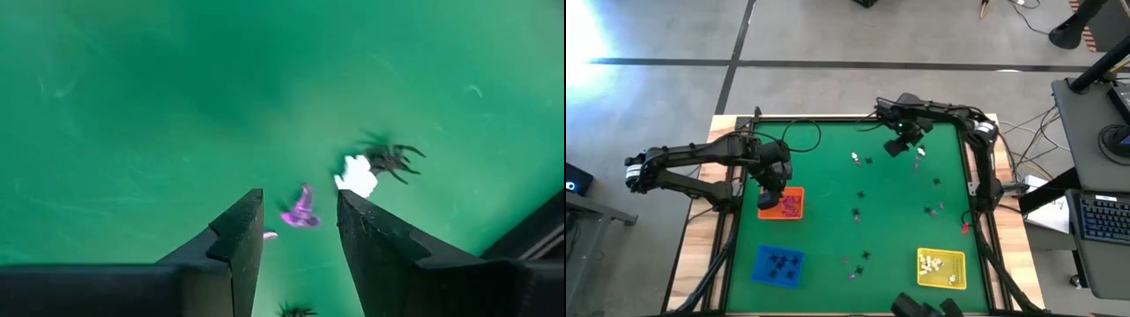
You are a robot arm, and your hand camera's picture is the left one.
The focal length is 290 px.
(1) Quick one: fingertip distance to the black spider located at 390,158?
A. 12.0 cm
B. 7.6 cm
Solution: B
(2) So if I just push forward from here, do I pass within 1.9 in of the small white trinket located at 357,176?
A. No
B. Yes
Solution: B
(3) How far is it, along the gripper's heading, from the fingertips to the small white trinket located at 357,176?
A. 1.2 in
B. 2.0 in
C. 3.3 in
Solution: B
